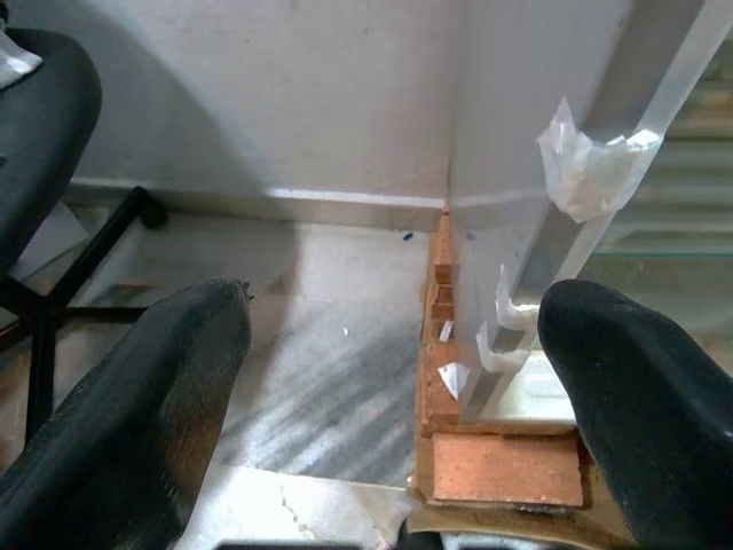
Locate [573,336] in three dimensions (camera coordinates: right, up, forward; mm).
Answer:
(38, -11, 89)

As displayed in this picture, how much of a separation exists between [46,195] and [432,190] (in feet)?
1.939

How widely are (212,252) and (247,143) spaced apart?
254mm

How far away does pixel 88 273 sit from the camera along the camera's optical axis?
0.870 metres

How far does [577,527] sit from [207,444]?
718 mm

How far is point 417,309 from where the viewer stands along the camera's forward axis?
2.855 ft

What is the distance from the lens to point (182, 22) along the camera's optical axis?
2.111 feet

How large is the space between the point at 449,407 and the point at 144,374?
0.561m

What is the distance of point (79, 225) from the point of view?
1.005 m

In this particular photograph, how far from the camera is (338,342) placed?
2.795 feet

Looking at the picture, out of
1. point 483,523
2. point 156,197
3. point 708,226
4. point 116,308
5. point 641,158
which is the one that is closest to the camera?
point 641,158

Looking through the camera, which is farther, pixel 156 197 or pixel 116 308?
pixel 156 197

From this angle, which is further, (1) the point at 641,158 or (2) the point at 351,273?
(2) the point at 351,273

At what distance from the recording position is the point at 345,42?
637 mm

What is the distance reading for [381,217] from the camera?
3.051 ft

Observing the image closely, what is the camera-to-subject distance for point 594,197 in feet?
0.595

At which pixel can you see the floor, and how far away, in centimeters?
[309,377], 82.6 centimeters

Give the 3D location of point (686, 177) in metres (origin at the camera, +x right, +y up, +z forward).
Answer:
(0.247, 0.078, 0.366)
